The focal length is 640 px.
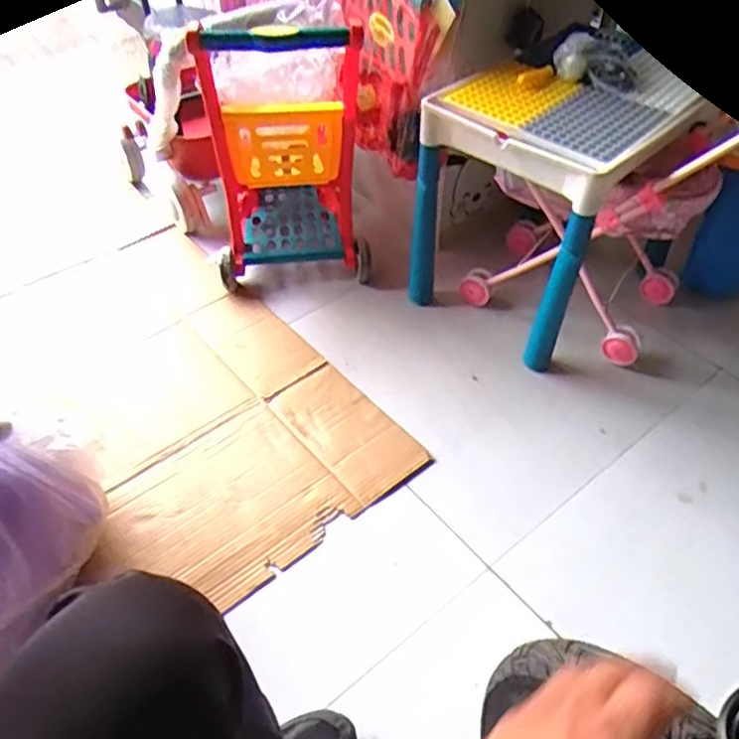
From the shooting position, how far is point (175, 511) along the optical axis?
0.961 m

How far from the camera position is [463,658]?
0.846 m

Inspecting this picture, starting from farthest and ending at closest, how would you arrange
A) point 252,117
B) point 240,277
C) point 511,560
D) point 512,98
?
point 240,277, point 252,117, point 512,98, point 511,560

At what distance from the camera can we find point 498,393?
1118 mm

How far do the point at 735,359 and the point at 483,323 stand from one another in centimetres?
45.4

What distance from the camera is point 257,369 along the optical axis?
1.188 meters

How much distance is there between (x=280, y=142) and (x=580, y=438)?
76.4cm

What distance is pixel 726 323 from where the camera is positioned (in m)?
1.245

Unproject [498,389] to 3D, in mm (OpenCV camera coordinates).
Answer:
(225, 36, 1125)

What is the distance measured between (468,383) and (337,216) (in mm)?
466

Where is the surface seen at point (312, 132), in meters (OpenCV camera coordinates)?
(-0.109, -0.450, 1.223)

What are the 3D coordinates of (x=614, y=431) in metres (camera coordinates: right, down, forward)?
(0.402, 0.102, 1.057)

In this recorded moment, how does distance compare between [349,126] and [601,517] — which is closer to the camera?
[601,517]

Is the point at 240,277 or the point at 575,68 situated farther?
the point at 240,277

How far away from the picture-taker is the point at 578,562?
0.905 m

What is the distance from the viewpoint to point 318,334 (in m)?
1.249

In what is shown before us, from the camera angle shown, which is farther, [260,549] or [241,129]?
[241,129]

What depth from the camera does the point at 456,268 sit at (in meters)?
1.492

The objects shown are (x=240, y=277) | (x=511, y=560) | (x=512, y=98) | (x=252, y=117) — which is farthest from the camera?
(x=240, y=277)

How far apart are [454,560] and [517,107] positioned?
724 mm

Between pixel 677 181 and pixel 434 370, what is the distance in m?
0.492

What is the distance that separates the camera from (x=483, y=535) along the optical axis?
3.062 feet

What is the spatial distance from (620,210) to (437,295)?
16.14 inches
